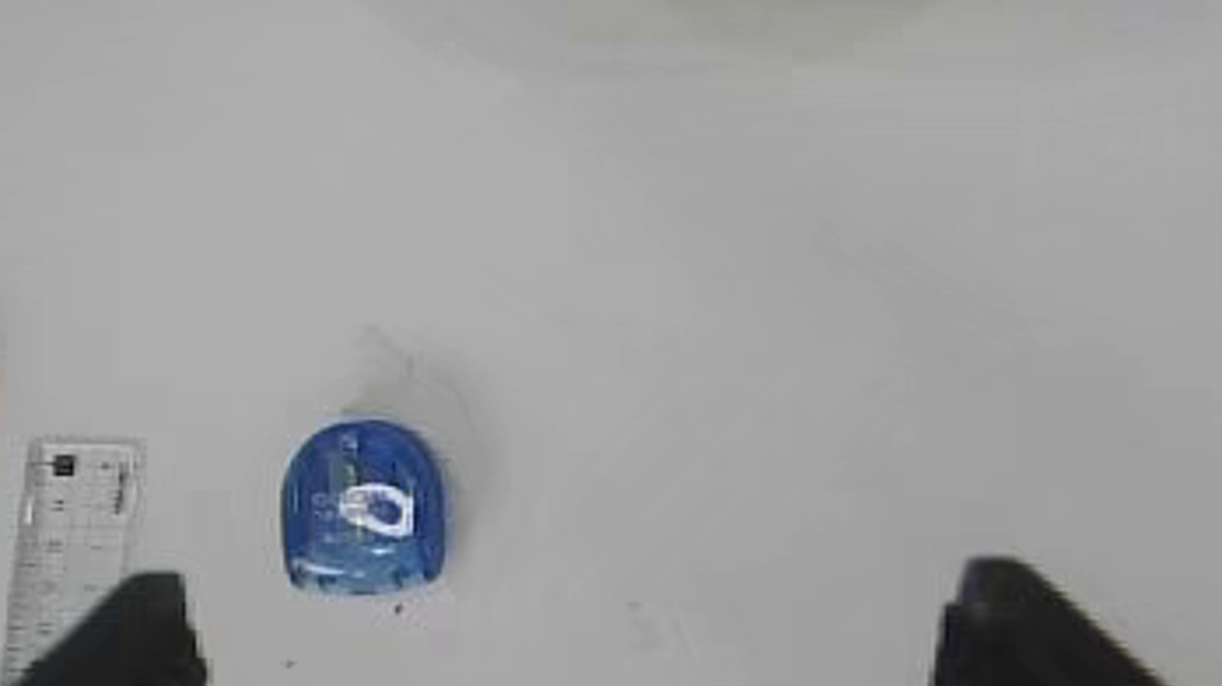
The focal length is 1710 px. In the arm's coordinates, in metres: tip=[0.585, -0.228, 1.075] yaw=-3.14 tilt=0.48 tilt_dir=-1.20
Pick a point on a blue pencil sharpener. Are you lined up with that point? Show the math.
Blue pencil sharpener: pixel (362, 498)
Where the gripper would land: (758, 385)
Offset right in the image ≈ -0.091 m
Offset up in the image ≈ -0.026 m
Image right, in the arm's axes = (cos(yaw), sin(yaw)) = (cos(-3.14), sin(-3.14)) = (-1.000, -0.002)
Image up, in the arm's axes = (-sin(yaw), cos(yaw)) = (0.002, -1.000)
Move = offset right · image right + offset up · image up = -0.091 · (-1.000, -0.002) + (-0.026) · (0.002, -1.000) = (0.091, 0.026) m
Goal = tip + move = (0.585, -0.228) + (0.091, 0.026) = (0.676, -0.202) m
Length of the move = √(0.091² + 0.026²) = 0.095 m
Lined up (within 0.02 m)? 0.095 ≥ 0.02, so no
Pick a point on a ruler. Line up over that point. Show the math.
Ruler: pixel (82, 481)
Where the gripper would land: (758, 385)
Offset right in the image ≈ -0.168 m
Offset up in the image ≈ -0.025 m
Image right, in the arm's axes = (cos(yaw), sin(yaw)) = (cos(-3.14), sin(-3.14)) = (-1.000, -0.002)
Image up, in the arm's axes = (-sin(yaw), cos(yaw)) = (0.002, -1.000)
Move = offset right · image right + offset up · image up = -0.168 · (-1.000, -0.002) + (-0.025) · (0.002, -1.000) = (0.168, 0.025) m
Goal = tip + move = (0.585, -0.228) + (0.168, 0.025) = (0.753, -0.203) m
Length of the move = √(0.168² + 0.025²) = 0.170 m
Already lined up (within 0.02 m)? 0.170 ≥ 0.02, so no
